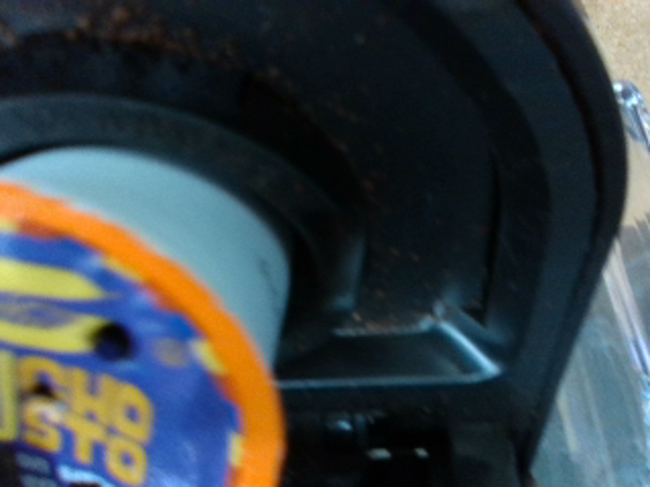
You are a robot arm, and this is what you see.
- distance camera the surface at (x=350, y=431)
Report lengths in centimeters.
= 11.7
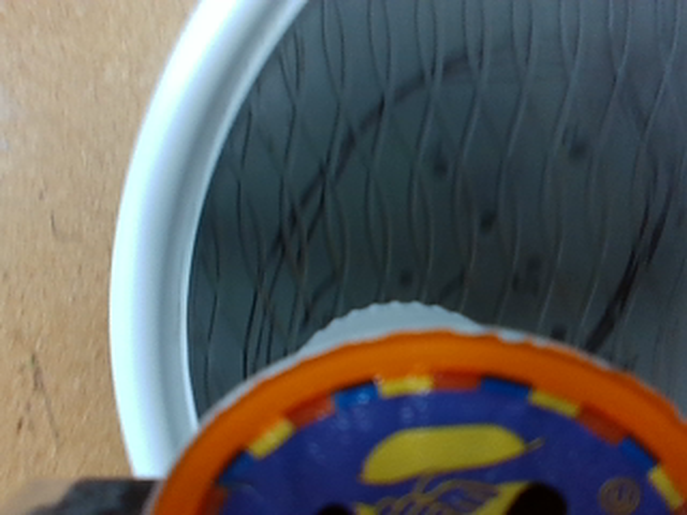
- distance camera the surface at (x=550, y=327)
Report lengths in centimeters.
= 15.8
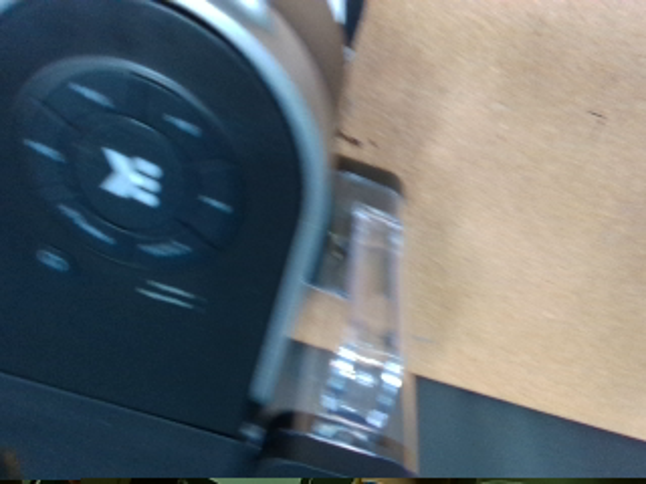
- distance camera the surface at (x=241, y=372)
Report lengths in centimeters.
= 23.4
